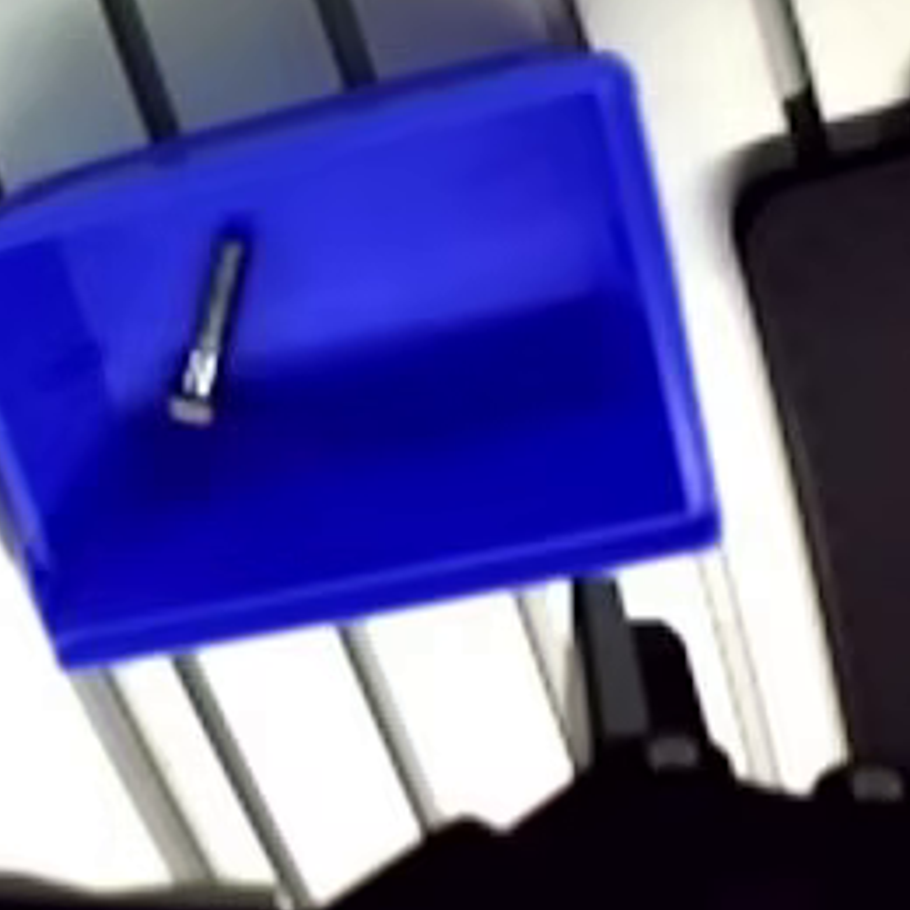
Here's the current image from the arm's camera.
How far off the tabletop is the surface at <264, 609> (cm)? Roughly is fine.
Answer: 6
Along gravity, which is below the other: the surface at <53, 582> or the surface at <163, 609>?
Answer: surface at <53, 582>
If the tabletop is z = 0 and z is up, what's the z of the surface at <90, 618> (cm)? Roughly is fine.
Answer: 6
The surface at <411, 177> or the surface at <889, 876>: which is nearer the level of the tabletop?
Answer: surface at <411, 177>
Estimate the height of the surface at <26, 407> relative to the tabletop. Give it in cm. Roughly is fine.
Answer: 2
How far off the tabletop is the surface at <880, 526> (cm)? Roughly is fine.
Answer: 0
